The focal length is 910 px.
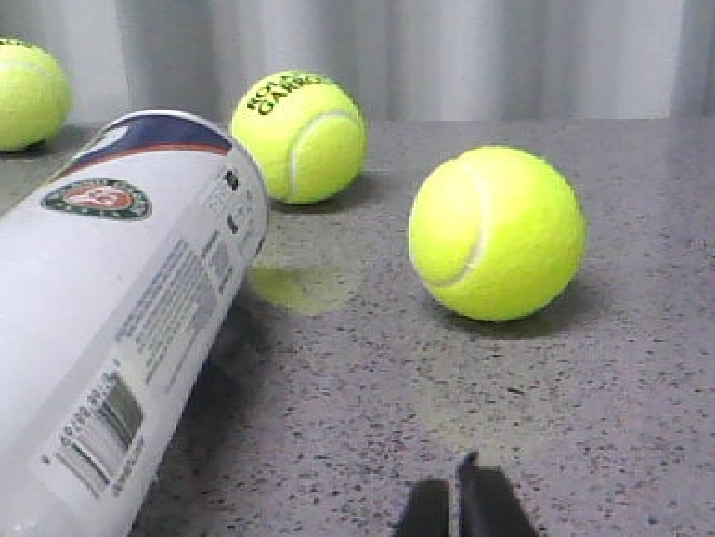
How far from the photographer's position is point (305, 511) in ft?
0.822

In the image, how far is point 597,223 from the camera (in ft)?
1.450

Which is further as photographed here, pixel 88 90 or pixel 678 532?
pixel 88 90

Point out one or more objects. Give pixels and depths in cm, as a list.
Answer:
- tennis can (51, 379): 20.3 cm

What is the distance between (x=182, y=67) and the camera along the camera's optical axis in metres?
0.661

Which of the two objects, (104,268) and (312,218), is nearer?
(104,268)

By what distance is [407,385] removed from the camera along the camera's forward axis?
30.9 centimetres

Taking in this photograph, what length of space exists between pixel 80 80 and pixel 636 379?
1.570 feet

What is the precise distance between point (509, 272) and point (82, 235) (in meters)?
0.143

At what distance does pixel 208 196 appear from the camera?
30.9cm

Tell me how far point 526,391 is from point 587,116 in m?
0.398

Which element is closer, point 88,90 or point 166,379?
point 166,379

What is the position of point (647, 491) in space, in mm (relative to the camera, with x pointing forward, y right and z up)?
(251, 82, -63)

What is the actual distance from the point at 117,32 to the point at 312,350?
1.247ft

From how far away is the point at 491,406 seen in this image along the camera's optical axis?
29.4 cm

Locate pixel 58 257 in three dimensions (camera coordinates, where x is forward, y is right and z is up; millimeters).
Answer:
(239, -75, 3)

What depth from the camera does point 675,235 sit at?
1.398ft

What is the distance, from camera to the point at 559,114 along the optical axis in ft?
2.159
